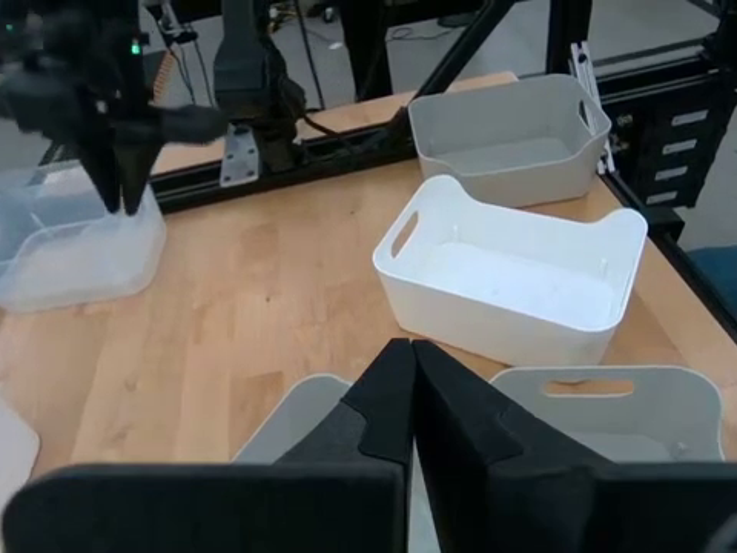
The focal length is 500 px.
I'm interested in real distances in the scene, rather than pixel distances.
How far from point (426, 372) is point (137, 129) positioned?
0.358m

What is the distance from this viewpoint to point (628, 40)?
250.1 cm

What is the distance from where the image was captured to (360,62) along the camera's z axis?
0.970 m

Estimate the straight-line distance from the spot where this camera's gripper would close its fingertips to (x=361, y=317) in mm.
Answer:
366

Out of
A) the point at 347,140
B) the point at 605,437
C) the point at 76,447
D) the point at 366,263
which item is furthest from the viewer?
the point at 347,140

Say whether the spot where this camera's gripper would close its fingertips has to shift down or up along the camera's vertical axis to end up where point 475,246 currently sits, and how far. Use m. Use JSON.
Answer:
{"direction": "up", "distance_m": 0.050}

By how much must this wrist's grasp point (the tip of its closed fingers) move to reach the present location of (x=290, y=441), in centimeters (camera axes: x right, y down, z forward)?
(-6.5, 9.6, 24.1)

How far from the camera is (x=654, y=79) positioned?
0.667 m

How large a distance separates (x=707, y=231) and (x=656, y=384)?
1.626 meters

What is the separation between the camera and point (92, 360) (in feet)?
1.616

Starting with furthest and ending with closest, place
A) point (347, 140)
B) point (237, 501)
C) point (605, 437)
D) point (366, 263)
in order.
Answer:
point (347, 140) → point (366, 263) → point (605, 437) → point (237, 501)

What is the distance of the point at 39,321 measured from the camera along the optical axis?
1.792 ft

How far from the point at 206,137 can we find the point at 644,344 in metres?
0.385

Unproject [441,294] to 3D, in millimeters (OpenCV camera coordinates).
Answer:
(55, 13, 380)

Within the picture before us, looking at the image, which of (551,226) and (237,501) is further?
(551,226)

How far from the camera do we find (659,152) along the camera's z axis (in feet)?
2.259

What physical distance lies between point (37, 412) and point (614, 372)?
1.616 feet

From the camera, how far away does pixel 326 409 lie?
0.355 m

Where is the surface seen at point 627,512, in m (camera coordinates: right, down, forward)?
(0.018, 0.017, 0.035)

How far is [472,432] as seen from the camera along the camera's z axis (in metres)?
0.066

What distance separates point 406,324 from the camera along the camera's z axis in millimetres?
447

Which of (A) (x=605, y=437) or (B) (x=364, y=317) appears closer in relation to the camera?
(A) (x=605, y=437)

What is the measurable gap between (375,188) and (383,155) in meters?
0.053

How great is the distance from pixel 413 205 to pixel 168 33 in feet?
2.579

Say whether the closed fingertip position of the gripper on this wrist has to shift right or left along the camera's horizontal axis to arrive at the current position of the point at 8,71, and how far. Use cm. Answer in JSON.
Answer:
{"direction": "left", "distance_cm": 24.1}

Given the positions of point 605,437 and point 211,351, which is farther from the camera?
point 211,351

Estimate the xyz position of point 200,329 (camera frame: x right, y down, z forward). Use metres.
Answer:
(-0.169, 0.053, 0.498)
